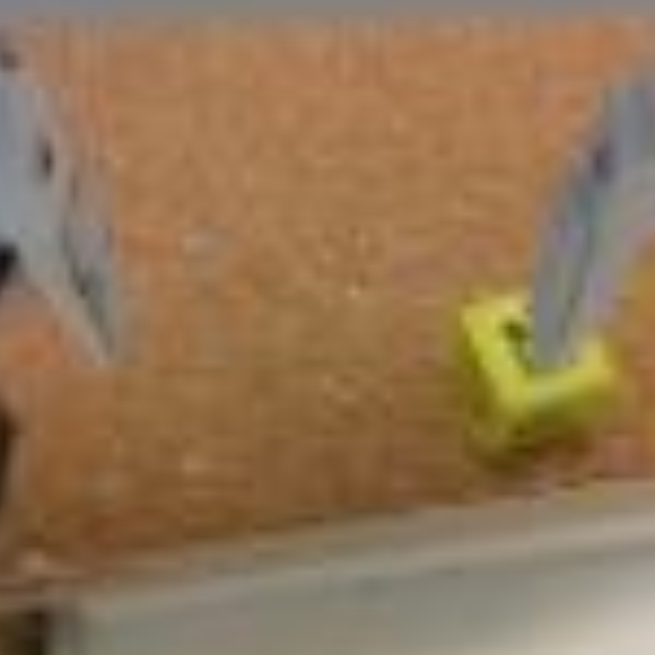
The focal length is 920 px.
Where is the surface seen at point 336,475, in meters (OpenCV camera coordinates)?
(0.003, 0.046, 0.287)

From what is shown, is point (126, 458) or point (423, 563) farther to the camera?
point (423, 563)

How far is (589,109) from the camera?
1.190 ft

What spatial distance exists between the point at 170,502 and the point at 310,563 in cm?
5.8

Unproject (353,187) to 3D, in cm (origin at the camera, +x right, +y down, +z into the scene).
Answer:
(1.0, -5.2, 34.2)

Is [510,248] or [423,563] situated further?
[423,563]

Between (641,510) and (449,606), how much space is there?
0.323ft

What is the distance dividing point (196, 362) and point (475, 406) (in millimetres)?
93

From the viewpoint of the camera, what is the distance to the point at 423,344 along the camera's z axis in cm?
31.0

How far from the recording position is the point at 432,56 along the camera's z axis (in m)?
0.38

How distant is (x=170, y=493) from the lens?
0.28 m

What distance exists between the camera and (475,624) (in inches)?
14.85

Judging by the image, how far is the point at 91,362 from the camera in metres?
0.30

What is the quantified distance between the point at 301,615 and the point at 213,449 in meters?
0.12

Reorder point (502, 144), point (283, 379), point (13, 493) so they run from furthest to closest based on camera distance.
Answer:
point (502, 144)
point (283, 379)
point (13, 493)

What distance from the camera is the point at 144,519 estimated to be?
0.921ft

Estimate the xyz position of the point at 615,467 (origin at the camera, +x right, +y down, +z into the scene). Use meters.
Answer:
(0.091, 0.044, 0.291)

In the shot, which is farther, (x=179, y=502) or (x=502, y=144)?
(x=502, y=144)

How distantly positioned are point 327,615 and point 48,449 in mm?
146

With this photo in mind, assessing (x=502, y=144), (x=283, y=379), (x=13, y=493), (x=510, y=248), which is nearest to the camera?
(x=13, y=493)

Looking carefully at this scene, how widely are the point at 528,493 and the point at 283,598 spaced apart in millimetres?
137

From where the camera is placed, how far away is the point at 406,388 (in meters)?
0.30

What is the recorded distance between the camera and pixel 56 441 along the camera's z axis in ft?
0.96
